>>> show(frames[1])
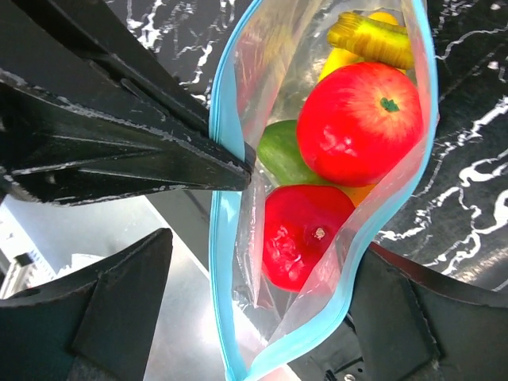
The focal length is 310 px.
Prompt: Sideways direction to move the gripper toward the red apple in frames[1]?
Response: right

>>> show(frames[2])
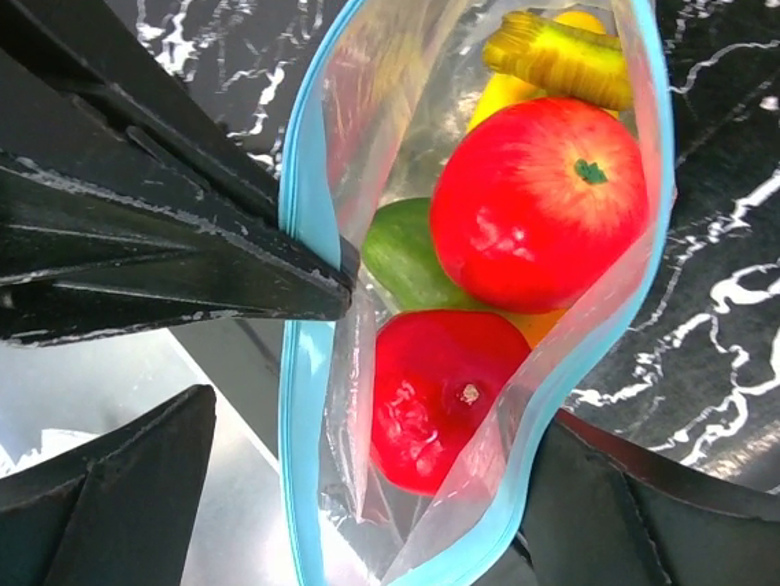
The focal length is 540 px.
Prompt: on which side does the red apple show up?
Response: right

